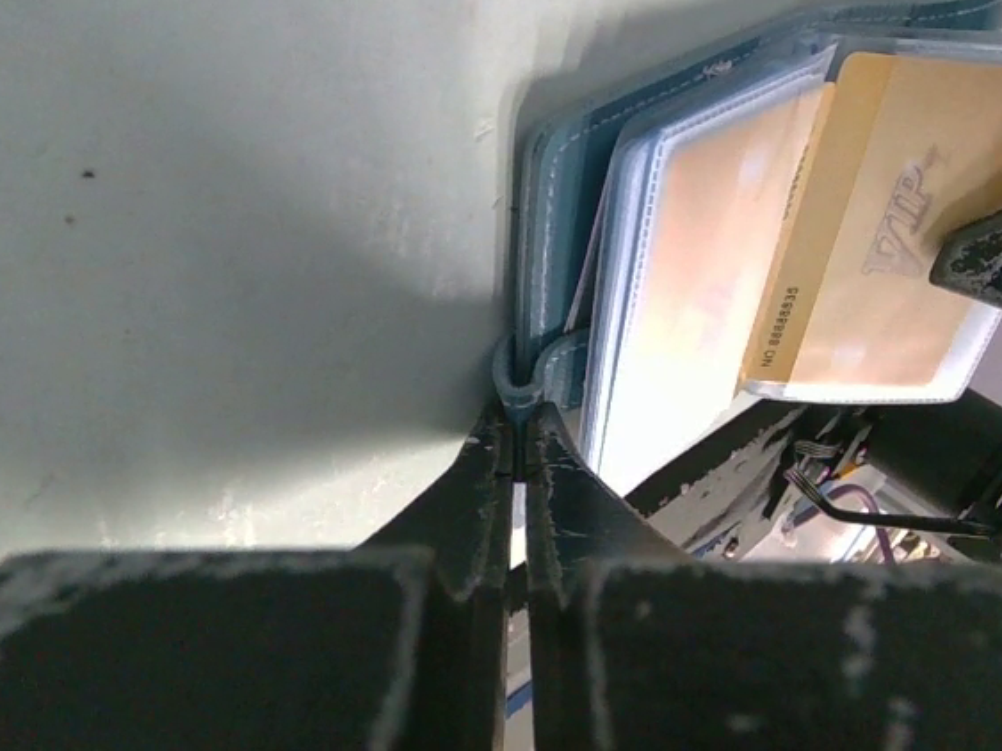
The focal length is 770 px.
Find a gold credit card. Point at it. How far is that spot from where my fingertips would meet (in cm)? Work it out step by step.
Where the fingertips would meet: pixel (522, 423), depth ≈ 14.9 cm
Gold credit card: pixel (931, 150), depth ≈ 16.2 cm
Forward = object depth - fingertip depth = 16.2 - 14.9 = 1.3 cm
Right of the fingertips ≈ 8.7 cm
Down from the fingertips ≈ -5.6 cm
Distance = √(forward² + right² + down²) = √(1.3² + 8.7² + (-5.6)²) = 10.4 cm
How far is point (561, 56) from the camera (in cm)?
11.0
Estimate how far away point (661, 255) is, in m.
0.13
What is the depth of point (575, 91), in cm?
11.6
